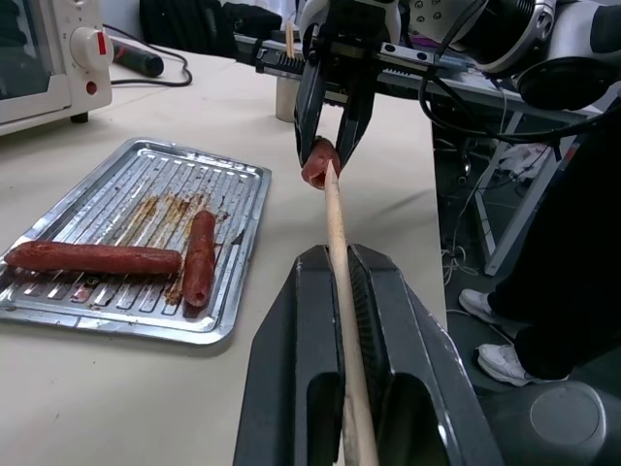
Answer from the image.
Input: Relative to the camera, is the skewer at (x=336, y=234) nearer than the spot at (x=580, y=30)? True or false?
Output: True.
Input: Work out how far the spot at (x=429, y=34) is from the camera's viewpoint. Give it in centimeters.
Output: Depth: 28.9 cm.
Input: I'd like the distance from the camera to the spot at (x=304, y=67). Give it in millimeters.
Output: Close to 242 mm.
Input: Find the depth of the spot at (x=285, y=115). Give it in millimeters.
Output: Roughly 526 mm from the viewpoint.
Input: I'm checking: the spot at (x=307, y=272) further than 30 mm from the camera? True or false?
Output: True.
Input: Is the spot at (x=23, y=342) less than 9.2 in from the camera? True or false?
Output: True.
